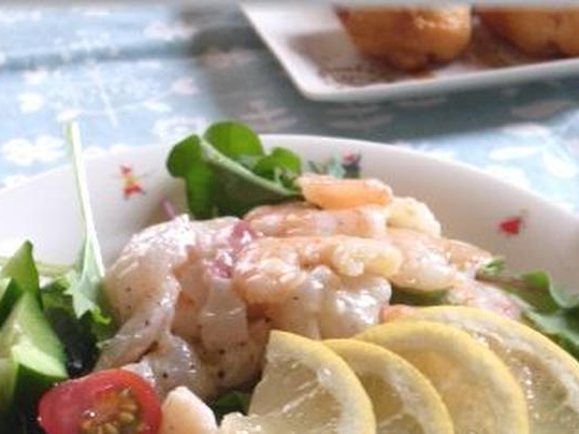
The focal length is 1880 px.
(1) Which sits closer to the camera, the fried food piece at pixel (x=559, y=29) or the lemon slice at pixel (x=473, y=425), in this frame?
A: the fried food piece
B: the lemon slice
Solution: B
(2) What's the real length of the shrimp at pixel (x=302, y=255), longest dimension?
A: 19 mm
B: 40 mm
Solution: B
